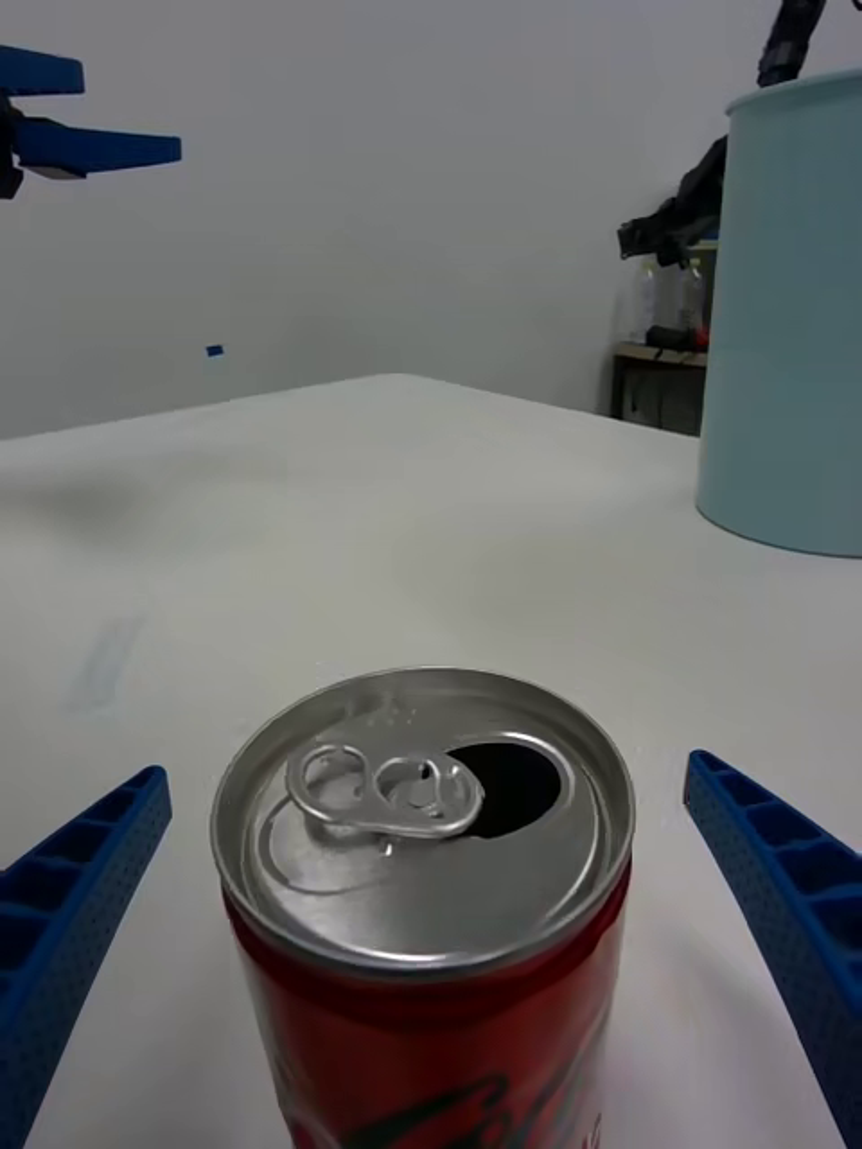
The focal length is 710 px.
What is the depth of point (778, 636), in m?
0.308
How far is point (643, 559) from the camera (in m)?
0.386
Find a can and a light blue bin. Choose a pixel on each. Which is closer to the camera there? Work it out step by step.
Can: pixel (422, 907), depth ≈ 7.5 cm
Light blue bin: pixel (782, 413), depth ≈ 36.5 cm
Depths: 7.5 < 36.5
Closer: can
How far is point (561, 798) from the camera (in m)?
0.089
